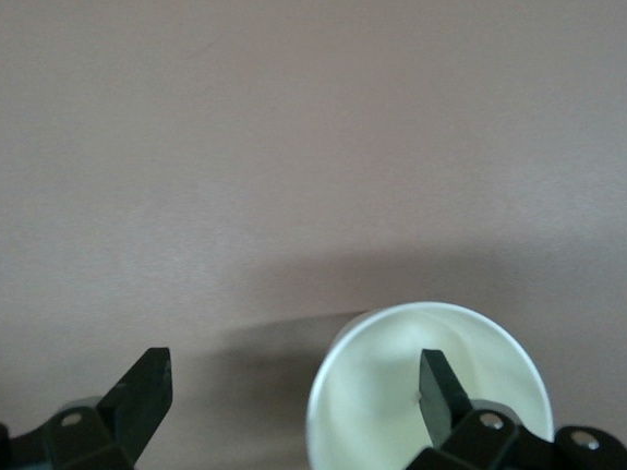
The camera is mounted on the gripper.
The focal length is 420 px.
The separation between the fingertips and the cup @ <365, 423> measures 5.4 centimetres.
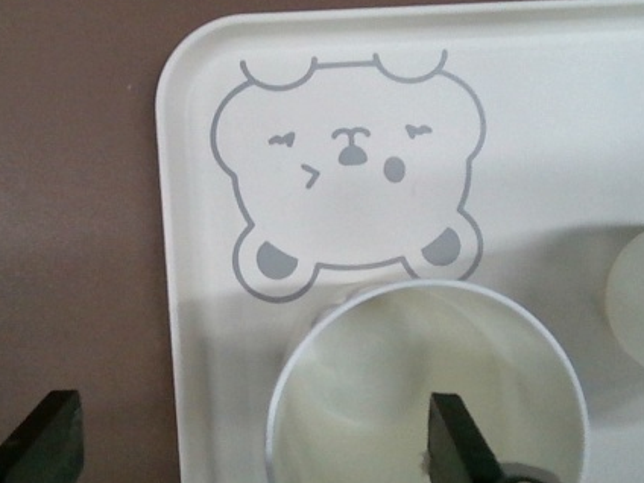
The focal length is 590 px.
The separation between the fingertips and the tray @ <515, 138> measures 14.3 centimetres.
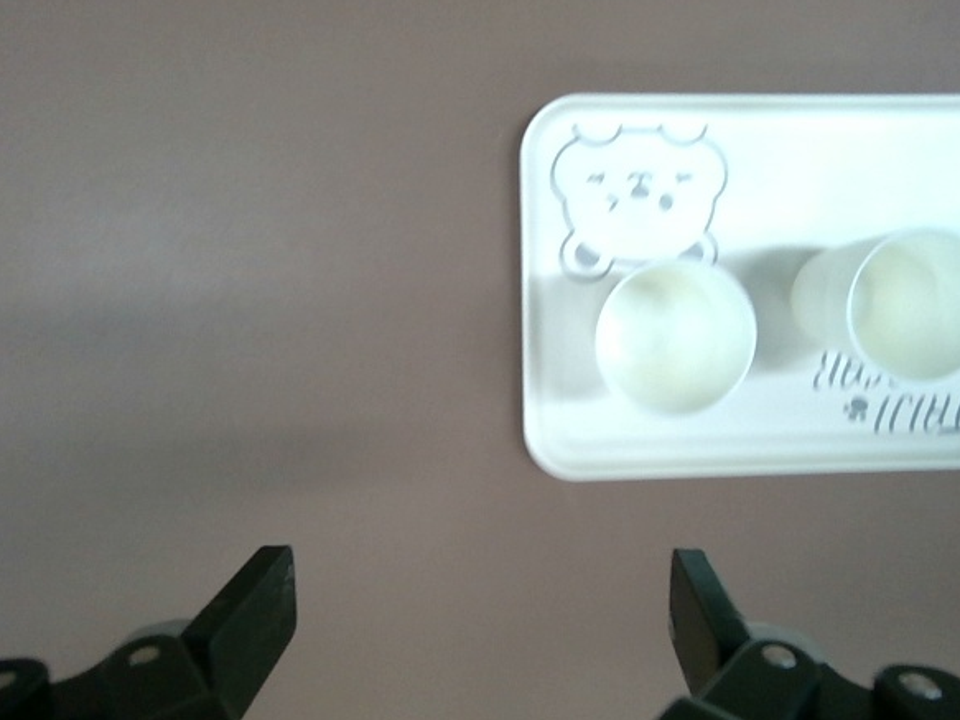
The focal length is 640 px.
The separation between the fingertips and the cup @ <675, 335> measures 25.0 centimetres.
